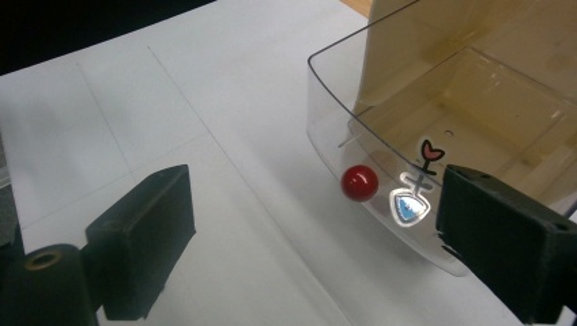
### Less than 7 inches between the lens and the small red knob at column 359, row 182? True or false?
true

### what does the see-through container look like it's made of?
it looks like it's made of clear plastic.

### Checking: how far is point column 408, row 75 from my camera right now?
By my estimate, point column 408, row 75 is 8.9 inches from the camera.

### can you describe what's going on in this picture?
two black gripper fingers reach in over a white surface with faint lines on it. on the right there's a clear container with a shiny round red piece by its front and a fish-shaped sticker on it. the top left corner of the view is dark.

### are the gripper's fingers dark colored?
yes, they're black

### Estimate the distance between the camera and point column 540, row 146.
Measured from the camera, point column 540, row 146 is 10.4 inches away.

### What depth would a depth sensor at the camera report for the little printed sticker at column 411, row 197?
The little printed sticker at column 411, row 197 is at a depth of 6.3 inches.

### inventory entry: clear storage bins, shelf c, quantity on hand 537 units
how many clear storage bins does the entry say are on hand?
537 units

